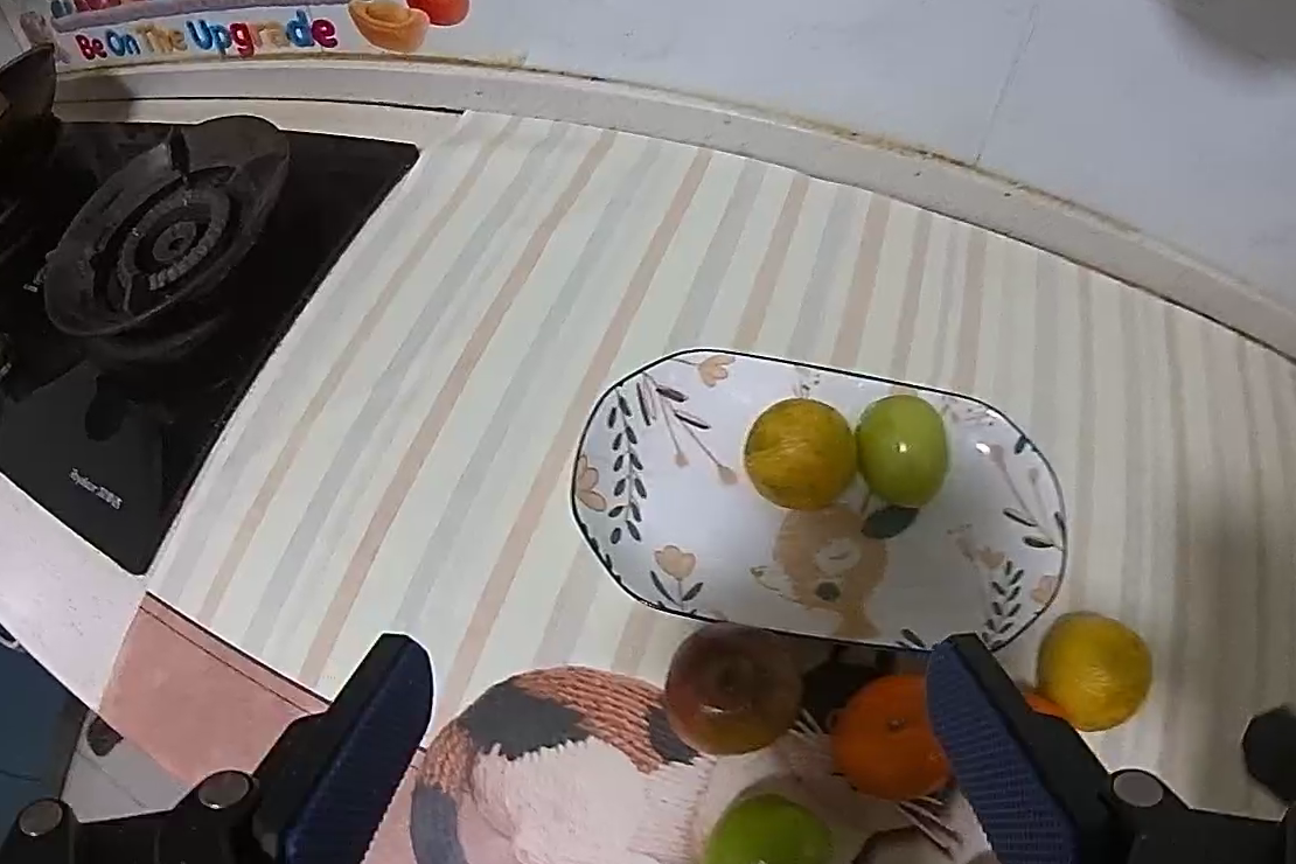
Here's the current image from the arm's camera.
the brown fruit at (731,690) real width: 6 cm
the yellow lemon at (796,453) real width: 6 cm
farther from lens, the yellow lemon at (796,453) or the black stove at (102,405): the black stove
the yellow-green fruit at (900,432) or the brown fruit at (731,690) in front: the brown fruit
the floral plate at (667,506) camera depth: 39 cm
